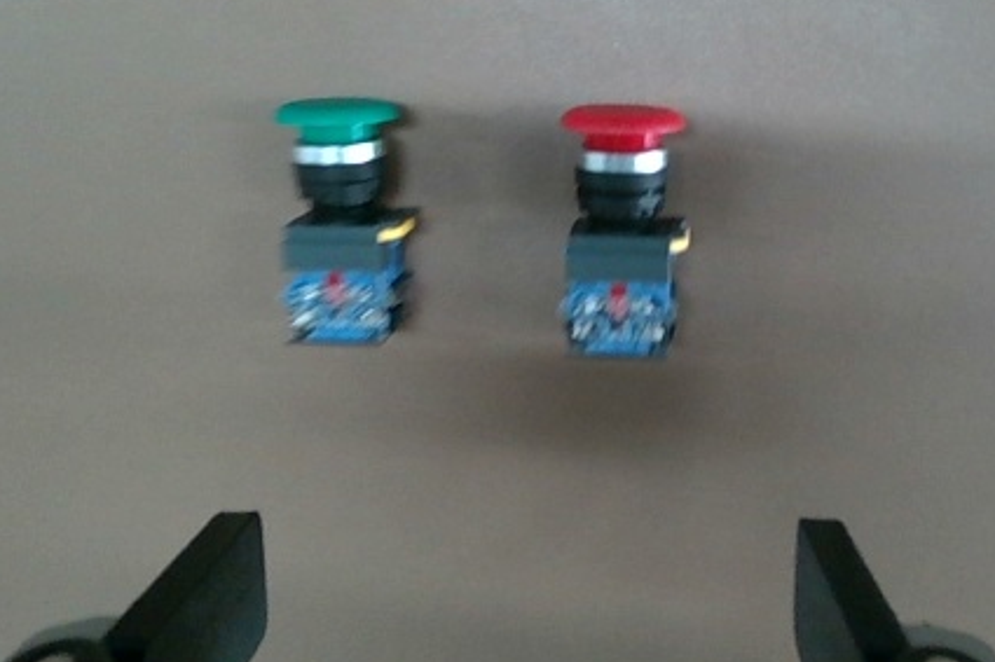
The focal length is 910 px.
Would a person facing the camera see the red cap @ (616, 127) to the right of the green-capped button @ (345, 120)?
No
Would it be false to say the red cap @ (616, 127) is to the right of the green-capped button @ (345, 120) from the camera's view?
No
